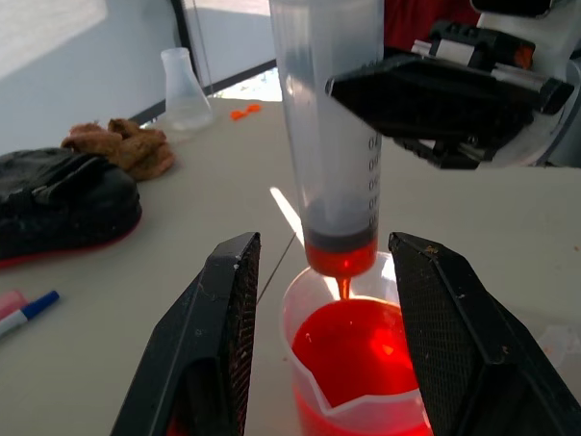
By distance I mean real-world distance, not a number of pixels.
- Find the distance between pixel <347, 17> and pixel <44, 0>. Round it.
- 82 centimeters
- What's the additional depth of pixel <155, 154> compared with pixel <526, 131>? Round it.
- 40 centimeters
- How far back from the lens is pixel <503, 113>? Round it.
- 15 centimeters
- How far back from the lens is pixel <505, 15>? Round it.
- 17 centimeters
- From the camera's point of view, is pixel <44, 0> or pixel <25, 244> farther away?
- pixel <44, 0>
